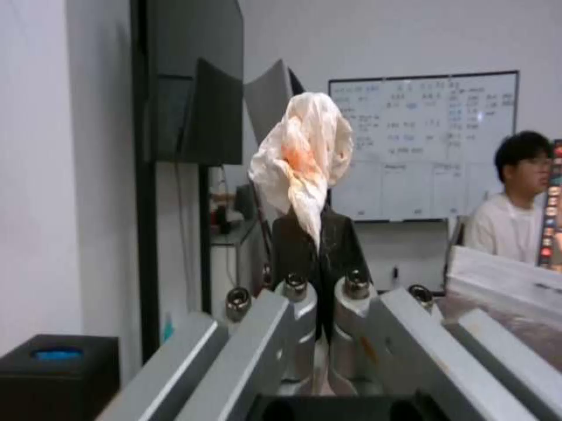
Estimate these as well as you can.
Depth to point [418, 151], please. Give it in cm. About 262 centimetres.
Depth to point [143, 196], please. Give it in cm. About 76 centimetres.
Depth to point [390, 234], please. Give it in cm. About 288 centimetres.
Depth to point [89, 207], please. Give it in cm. About 68 centimetres.
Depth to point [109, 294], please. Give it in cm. About 76 centimetres.
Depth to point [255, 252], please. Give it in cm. About 280 centimetres.
